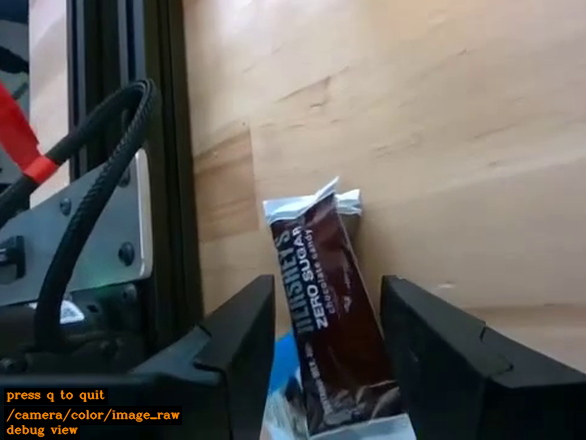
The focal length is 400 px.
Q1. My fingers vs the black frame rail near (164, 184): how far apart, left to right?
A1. Left: 61 millimetres.

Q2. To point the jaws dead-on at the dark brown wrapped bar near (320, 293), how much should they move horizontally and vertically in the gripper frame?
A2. Left: 3 millimetres, down: 0 millimetres.

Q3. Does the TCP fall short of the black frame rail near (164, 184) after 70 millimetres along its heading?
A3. No.

